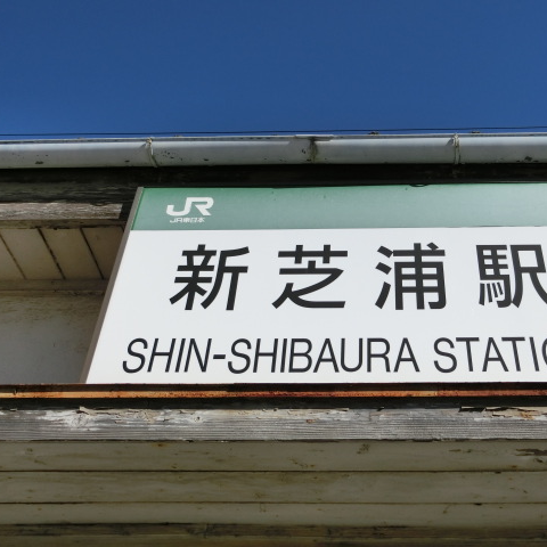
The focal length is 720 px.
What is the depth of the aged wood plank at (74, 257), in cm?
297.4
